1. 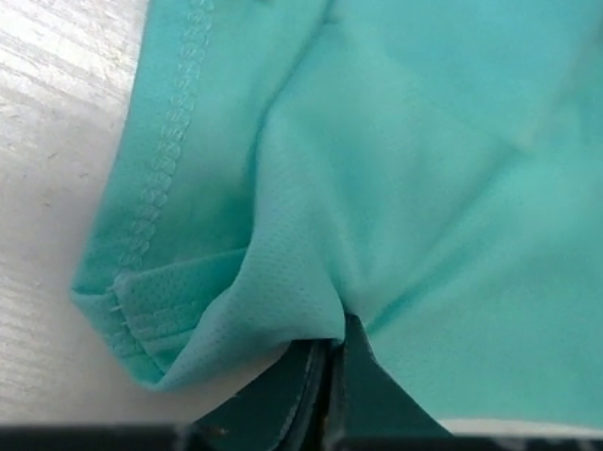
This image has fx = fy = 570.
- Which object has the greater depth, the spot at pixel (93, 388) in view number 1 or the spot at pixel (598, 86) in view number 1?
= spot at pixel (598, 86) in view number 1
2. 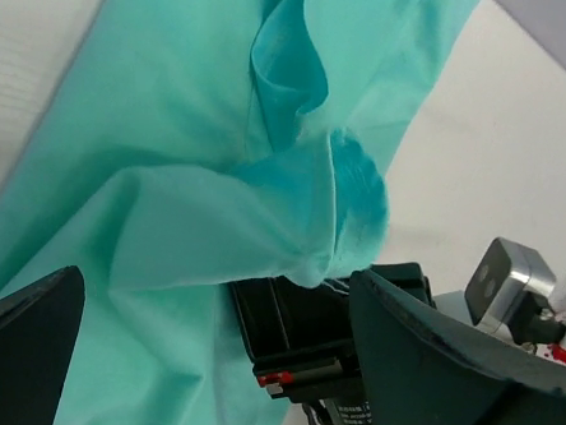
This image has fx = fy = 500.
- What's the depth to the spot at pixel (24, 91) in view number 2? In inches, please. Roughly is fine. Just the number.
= 8
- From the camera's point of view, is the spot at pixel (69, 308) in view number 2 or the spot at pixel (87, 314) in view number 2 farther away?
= spot at pixel (87, 314) in view number 2
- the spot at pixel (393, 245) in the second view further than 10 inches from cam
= yep
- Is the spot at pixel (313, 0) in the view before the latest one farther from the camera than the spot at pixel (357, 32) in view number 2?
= nope
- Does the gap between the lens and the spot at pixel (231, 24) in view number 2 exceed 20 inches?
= nope
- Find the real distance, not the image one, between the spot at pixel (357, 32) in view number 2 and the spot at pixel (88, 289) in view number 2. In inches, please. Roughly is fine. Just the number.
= 9
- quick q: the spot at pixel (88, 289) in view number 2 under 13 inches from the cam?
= yep
